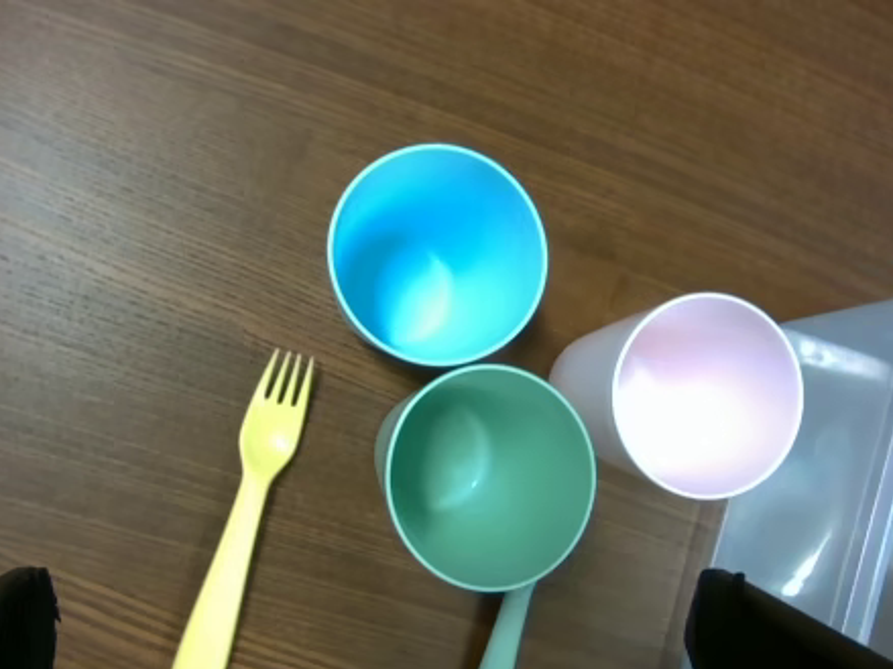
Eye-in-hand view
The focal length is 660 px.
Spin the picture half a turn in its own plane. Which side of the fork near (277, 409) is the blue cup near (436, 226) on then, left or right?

left

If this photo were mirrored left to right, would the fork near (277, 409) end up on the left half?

no

